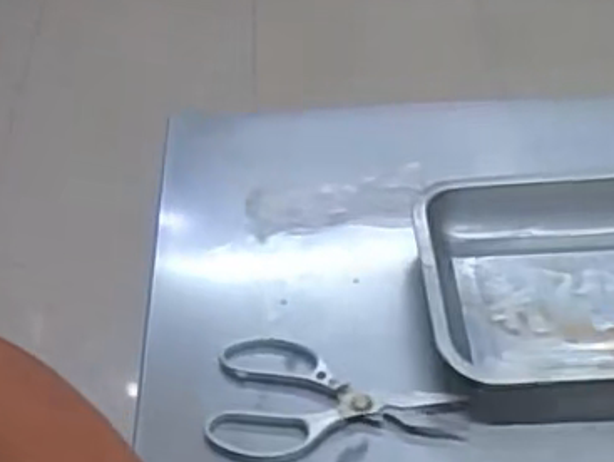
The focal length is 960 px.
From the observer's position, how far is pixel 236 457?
731 mm

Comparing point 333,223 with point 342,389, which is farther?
point 333,223

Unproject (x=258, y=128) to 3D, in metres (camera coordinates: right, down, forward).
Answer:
(-0.055, -0.117, 1.081)

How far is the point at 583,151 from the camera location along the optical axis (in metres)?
0.992

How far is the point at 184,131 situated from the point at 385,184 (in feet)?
0.999

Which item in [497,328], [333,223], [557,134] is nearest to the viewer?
[497,328]

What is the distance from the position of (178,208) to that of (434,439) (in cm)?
48.7

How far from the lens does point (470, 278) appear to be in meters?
0.846

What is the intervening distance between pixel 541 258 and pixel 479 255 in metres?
0.053

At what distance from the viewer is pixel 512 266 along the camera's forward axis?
853mm

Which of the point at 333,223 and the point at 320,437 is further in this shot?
the point at 333,223

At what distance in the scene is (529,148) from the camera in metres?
0.987

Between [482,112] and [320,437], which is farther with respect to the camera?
[482,112]

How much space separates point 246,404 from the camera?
2.503 ft

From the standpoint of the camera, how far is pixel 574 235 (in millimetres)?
868

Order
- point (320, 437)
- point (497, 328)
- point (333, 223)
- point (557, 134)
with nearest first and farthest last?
point (320, 437), point (497, 328), point (333, 223), point (557, 134)

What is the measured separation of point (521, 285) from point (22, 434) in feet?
1.780

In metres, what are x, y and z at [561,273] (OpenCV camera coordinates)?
(0.217, 0.036, 0.848)

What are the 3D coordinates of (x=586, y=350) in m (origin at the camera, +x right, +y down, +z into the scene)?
(0.221, 0.095, 0.791)

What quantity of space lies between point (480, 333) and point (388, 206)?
0.156 metres

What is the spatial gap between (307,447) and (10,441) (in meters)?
0.362

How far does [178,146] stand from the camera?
1.096 m

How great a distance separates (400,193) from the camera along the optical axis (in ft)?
2.972
